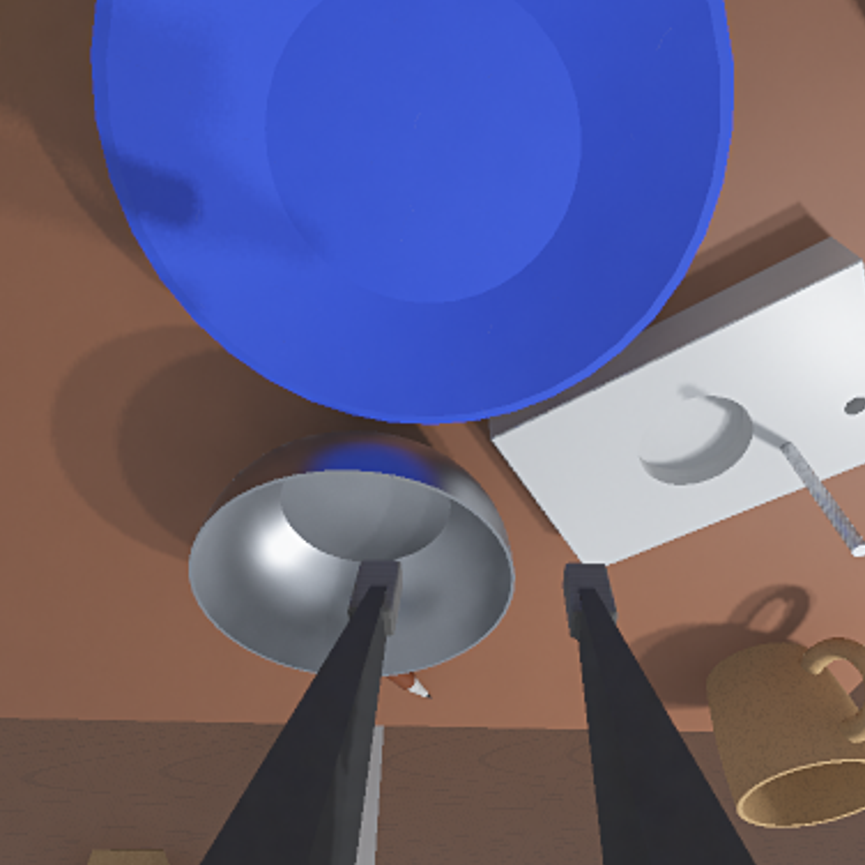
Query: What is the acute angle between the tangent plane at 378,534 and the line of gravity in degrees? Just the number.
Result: 90
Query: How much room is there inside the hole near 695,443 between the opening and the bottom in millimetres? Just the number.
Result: 9
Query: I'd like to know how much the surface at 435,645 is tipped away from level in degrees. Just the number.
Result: 86
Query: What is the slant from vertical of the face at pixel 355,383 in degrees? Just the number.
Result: 56
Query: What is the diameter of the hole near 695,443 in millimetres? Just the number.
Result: 39
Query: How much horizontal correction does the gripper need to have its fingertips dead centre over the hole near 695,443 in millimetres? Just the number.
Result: 84
